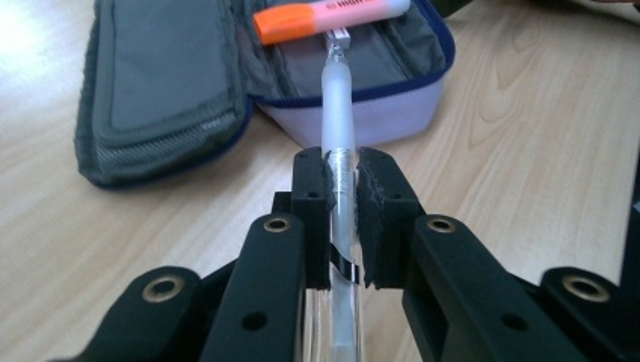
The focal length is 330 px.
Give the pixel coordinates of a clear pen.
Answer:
[337,159]

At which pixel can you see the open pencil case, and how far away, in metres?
(159,74), 0.195 metres

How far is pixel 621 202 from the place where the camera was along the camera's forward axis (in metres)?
0.205

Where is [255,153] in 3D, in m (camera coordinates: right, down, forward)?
(-0.040, -0.017, 0.203)

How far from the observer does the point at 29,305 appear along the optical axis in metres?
0.149

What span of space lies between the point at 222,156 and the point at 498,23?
0.907ft

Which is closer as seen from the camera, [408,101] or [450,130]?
[408,101]

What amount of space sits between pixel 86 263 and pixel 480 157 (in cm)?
23.4

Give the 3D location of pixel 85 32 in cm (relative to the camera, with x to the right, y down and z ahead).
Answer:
(-18.0, -11.4, 24.8)

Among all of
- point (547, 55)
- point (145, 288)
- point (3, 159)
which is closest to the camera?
point (145, 288)

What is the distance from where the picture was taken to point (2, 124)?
199 millimetres

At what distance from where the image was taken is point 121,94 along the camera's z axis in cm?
19.4

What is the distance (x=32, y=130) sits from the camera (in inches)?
7.81

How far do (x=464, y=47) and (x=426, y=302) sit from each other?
0.264 m

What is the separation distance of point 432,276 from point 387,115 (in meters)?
0.138

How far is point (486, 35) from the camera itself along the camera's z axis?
288mm

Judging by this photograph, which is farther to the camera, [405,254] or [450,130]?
[450,130]

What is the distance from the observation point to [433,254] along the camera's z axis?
0.221 feet

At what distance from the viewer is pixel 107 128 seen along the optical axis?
0.180 meters
